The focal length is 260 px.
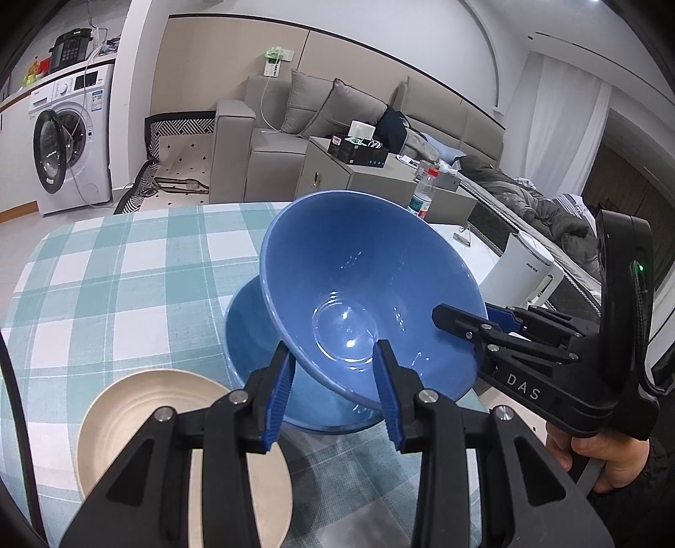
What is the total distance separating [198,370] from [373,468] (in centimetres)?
21.1

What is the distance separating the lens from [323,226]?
0.640 feet

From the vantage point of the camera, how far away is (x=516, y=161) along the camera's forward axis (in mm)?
2484

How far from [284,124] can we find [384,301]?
1.694 meters

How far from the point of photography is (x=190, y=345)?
0.257 meters

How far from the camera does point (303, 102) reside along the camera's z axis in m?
1.380

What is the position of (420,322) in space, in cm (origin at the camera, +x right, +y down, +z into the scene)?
(7.0, 3.5, 20.3)

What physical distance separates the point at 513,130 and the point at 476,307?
12.234 feet

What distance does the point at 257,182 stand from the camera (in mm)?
1237

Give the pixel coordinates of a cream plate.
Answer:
[136, 423]

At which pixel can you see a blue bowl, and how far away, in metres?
(363, 291), 0.225 metres

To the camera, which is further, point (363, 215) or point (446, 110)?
point (446, 110)

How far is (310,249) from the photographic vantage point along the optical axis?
7.52 inches

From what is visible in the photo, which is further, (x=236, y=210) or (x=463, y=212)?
(x=463, y=212)

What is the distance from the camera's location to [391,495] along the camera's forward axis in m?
0.191

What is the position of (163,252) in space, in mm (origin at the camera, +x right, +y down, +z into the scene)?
(-274, -45, 345)

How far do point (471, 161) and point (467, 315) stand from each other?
6.389 ft

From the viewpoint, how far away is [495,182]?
1499 mm

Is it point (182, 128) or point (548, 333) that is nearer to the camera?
point (548, 333)
